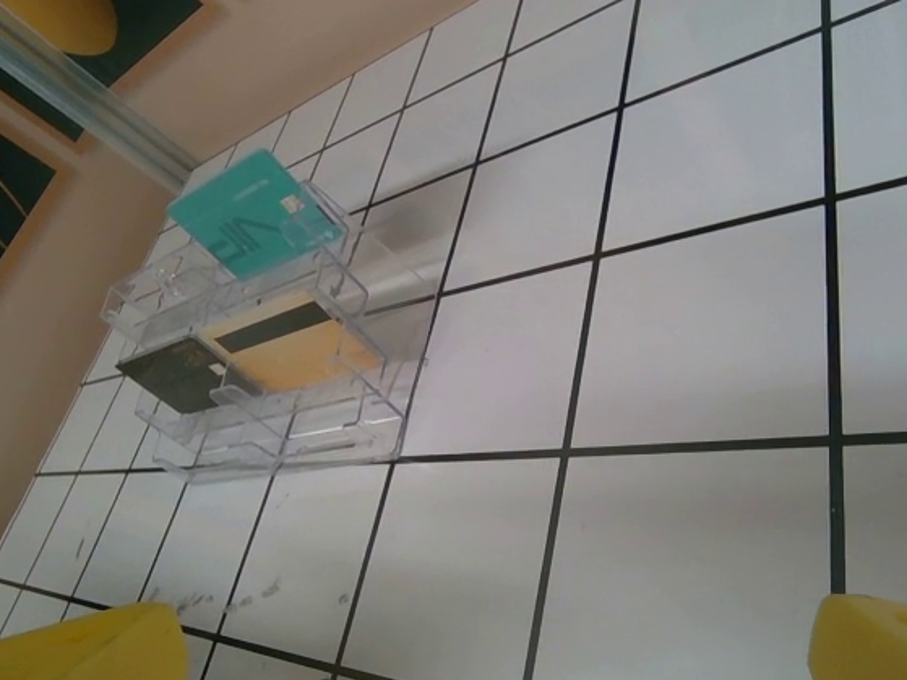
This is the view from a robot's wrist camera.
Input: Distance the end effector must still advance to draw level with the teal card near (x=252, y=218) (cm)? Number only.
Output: 25.8
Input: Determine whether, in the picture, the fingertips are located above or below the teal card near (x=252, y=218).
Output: below
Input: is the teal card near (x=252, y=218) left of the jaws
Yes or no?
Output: yes
